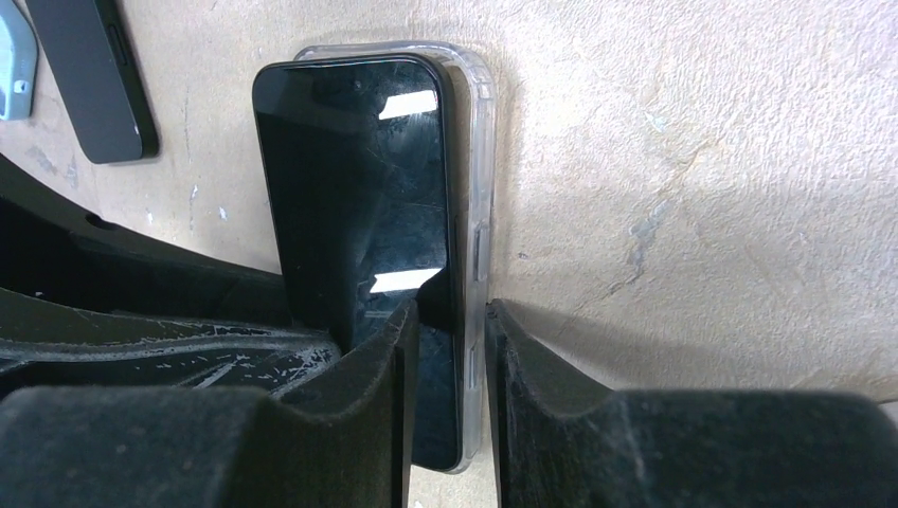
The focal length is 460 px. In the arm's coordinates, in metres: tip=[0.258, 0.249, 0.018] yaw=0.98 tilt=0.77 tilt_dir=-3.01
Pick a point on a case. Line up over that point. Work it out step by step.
Case: at (463, 62)
Where the gripper would land: (452, 308)
Offset right in the picture ≈ 0.001 m
Offset up in the picture ≈ 0.074 m
Picture right, in the arm's axes = (cos(yaw), sin(yaw)) = (cos(0.98), sin(0.98)) = (0.557, 0.830)
Picture up, in the arm's axes = (-sin(yaw), cos(yaw)) = (-0.830, 0.557)
Move = offset right × picture right + offset up × picture up = 0.001 × (0.557, 0.830) + 0.074 × (-0.830, 0.557) = (-0.061, 0.042) m
New position = tip + move = (0.258, 0.249) + (-0.061, 0.042) = (0.197, 0.291) m
Length of the move = √((-0.061)² + 0.042²) = 0.074 m
Already lined up (within 0.02 m)? 0.074 ≥ 0.02, so no
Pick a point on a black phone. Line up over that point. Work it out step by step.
Black phone: at (354, 113)
Where the gripper would land: (452, 308)
Offset right in the picture ≈ -0.029 m
Offset up in the picture ≈ 0.060 m
Picture right, in the arm's axes = (cos(yaw), sin(yaw)) = (cos(0.98), sin(0.98)) = (0.557, 0.830)
Picture up, in the arm's axes = (-sin(yaw), cos(yaw)) = (-0.830, 0.557)
Move = offset right × picture right + offset up × picture up = -0.029 × (0.557, 0.830) + 0.060 × (-0.830, 0.557) = (-0.066, 0.009) m
New position = tip + move = (0.258, 0.249) + (-0.066, 0.009) = (0.192, 0.258) m
Length of the move = √((-0.066)² + 0.009²) = 0.067 m
Already lined up (within 0.02 m)? 0.067 ≥ 0.02, so no
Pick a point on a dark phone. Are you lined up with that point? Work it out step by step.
Dark phone: at (79, 26)
Where the gripper would land: (452, 308)
Offset right in the picture ≈ -0.202 m
Offset up in the picture ≈ 0.097 m
Picture right, in the arm's axes = (cos(yaw), sin(yaw)) = (cos(0.98), sin(0.98)) = (0.557, 0.830)
Picture up, in the arm's axes = (-sin(yaw), cos(yaw)) = (-0.830, 0.557)
Move = offset right × picture right + offset up × picture up = -0.202 × (0.557, 0.830) + 0.097 × (-0.830, 0.557) = (-0.193, -0.114) m
New position = tip + move = (0.258, 0.249) + (-0.193, -0.114) = (0.065, 0.135) m
Length of the move = √((-0.193)² + (-0.114)²) = 0.224 m
Lined up (within 0.02 m)? 0.224 ≥ 0.02, so no
